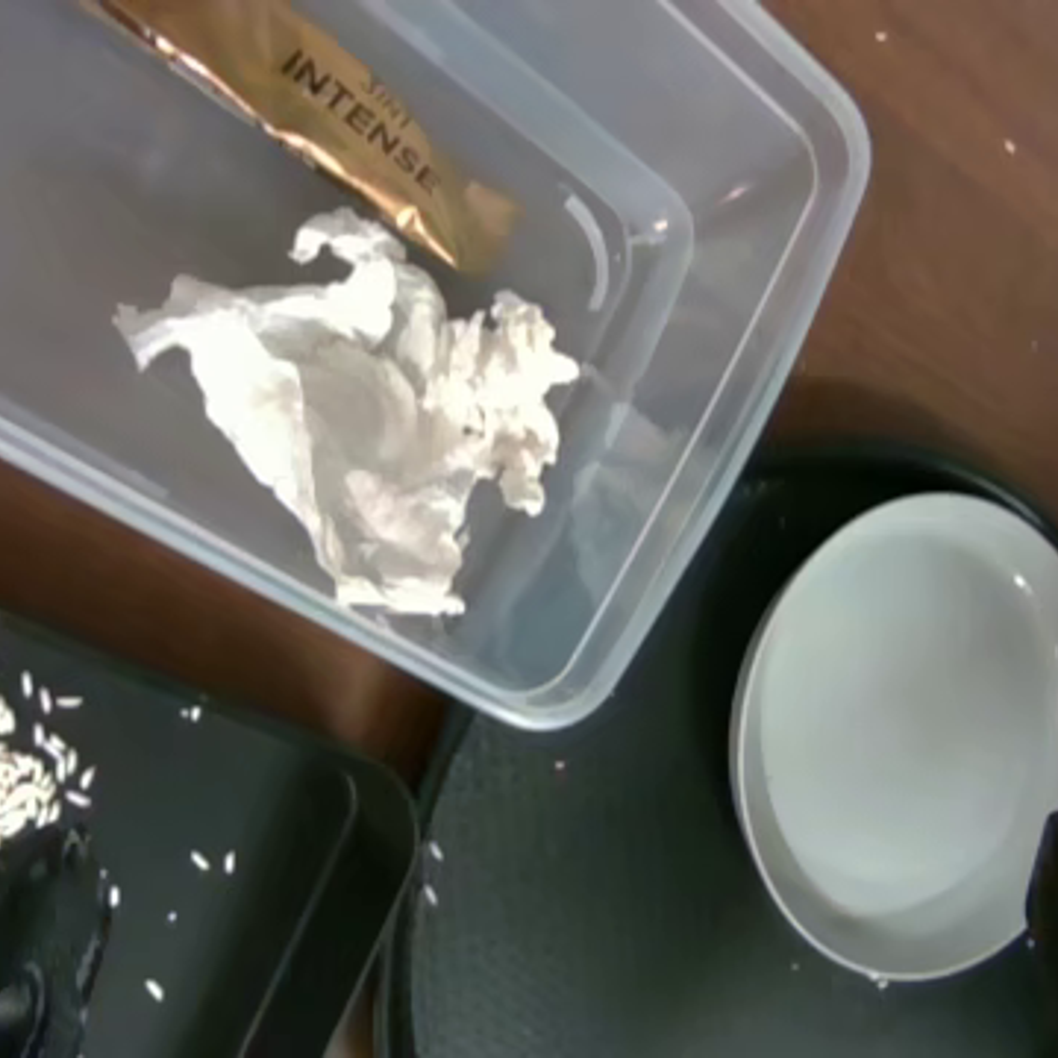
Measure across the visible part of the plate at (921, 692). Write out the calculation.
Real size ≈ 18.7 cm
Edge pixels: (800, 934), (1035, 530)
Size in pixels = √((1035 - 800)² + (934 - 530)²) = 467 px
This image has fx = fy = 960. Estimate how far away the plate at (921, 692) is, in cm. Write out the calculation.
Distance = focal length · real size / size in pixels = 960 · 18.7 / 467 = 38.4 cm
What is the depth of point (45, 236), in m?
0.264
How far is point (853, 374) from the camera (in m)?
0.385
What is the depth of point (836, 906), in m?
0.368
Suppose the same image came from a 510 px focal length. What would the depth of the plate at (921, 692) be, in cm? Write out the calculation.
Distance = focal length · real size / size in pixels = 510 · 18.7 / 467 = 20.4 cm
